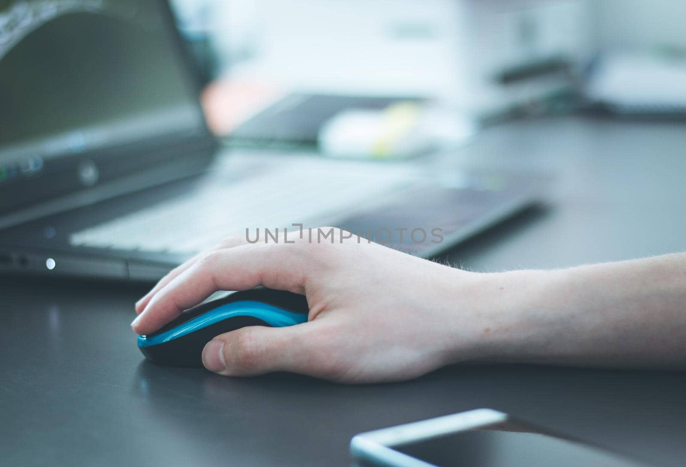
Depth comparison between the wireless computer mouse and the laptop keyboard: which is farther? The laptop keyboard.
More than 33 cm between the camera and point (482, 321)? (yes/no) Yes.
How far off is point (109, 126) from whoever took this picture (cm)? 88.6 cm.
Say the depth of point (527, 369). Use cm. 56.9 cm.
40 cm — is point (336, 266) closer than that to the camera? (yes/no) No.
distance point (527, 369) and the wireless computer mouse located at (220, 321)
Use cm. 15.7 cm.
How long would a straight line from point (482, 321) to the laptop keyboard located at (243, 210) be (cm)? 26.8 cm.
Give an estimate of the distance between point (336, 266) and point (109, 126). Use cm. 37.9 cm.
